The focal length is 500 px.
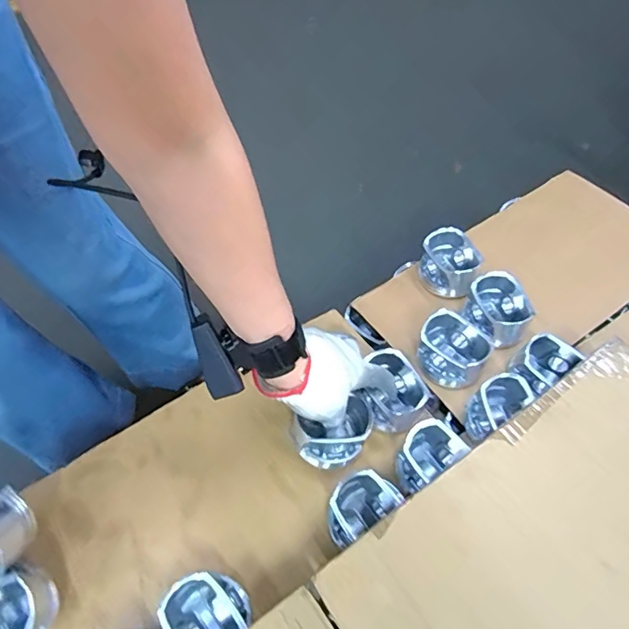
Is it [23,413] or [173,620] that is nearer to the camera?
[173,620]

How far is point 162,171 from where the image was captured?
29.0 cm

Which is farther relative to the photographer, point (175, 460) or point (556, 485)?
point (175, 460)

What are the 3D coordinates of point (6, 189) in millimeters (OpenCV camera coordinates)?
(-280, -113, 449)

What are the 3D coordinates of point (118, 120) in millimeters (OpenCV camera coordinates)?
(-104, -103, 264)

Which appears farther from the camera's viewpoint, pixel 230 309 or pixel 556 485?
pixel 556 485

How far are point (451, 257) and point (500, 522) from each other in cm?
32.6

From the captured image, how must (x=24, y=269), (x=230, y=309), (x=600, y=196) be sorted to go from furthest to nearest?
(x=600, y=196), (x=24, y=269), (x=230, y=309)

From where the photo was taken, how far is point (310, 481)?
1.642ft

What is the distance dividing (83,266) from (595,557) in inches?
21.68

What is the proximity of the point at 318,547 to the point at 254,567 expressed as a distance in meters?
0.063

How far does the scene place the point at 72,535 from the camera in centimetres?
48.2

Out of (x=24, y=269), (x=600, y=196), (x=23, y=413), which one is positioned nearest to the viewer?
(x=24, y=269)

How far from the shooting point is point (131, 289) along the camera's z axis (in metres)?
0.609

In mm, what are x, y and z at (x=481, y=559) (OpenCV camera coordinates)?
(136, 200, 407)

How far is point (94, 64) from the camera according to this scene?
239 millimetres

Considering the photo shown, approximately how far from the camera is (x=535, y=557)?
1.339 feet

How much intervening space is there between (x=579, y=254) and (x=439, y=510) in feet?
1.329

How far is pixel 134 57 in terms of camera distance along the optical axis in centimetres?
23.3

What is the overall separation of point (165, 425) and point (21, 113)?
1.075 feet

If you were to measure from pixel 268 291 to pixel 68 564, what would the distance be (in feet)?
1.111

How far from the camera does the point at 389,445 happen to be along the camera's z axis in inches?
20.29

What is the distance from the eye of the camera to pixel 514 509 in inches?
16.72
